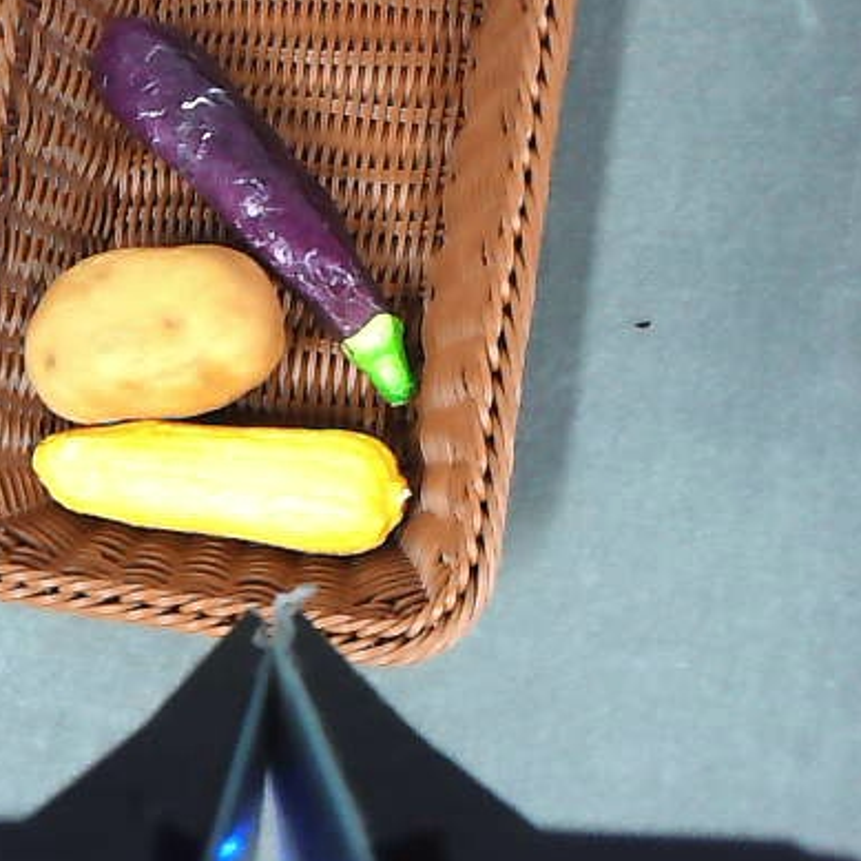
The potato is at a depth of 0.322 metres.
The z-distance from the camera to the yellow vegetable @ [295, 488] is 0.327 metres.
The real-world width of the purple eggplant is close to 0.031 metres.
